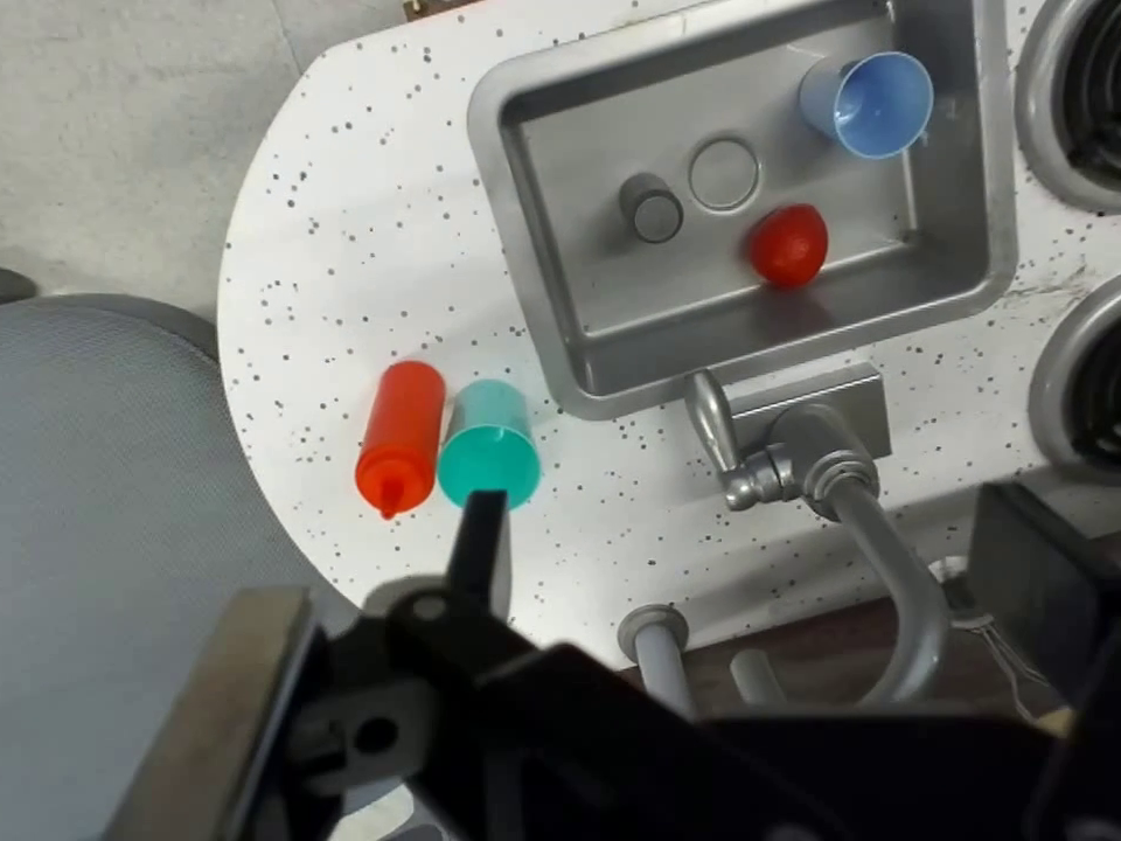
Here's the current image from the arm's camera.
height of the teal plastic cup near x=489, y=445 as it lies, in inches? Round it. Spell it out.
three inches

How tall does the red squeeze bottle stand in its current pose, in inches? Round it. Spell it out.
four inches

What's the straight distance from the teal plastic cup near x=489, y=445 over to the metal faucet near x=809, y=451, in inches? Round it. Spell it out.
six inches

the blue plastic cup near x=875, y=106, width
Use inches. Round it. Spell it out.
two inches

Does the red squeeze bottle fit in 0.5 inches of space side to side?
nope

